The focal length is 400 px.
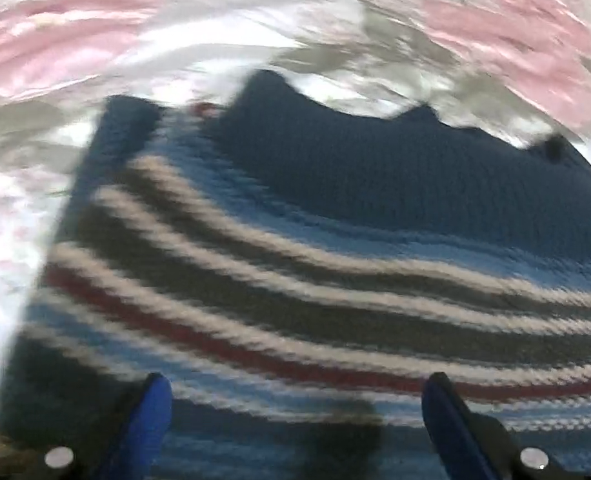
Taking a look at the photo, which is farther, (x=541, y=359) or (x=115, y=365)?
(x=541, y=359)

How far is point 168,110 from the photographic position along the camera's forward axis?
0.191 m

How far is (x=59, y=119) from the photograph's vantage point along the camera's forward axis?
0.197 meters

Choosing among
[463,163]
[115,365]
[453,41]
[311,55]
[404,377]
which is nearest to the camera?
[115,365]

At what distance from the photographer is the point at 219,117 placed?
170 millimetres

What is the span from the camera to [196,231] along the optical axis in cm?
15.1

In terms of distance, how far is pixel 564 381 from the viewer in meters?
0.141

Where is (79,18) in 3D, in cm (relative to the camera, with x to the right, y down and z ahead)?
(-17.6, -18.8, 25.5)

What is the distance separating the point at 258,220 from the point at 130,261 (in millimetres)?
55

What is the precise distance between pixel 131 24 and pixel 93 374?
0.264 m

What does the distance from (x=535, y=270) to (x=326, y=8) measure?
26.9 cm

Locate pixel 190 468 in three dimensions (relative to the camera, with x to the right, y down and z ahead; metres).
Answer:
(-0.033, 0.070, 0.105)

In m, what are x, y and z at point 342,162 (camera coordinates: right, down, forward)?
(0.023, -0.038, 0.190)

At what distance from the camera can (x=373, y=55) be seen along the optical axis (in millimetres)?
279

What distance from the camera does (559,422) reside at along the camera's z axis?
0.131 metres

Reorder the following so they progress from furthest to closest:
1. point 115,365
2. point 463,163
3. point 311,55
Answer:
point 311,55 > point 463,163 > point 115,365

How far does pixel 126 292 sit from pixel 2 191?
112 mm

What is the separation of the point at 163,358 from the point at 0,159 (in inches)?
6.27

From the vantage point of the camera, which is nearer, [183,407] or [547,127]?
[183,407]

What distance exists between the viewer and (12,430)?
0.091 meters

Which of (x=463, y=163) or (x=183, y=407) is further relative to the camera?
(x=463, y=163)

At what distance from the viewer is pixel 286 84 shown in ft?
0.695

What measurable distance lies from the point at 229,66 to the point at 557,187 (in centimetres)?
22.7
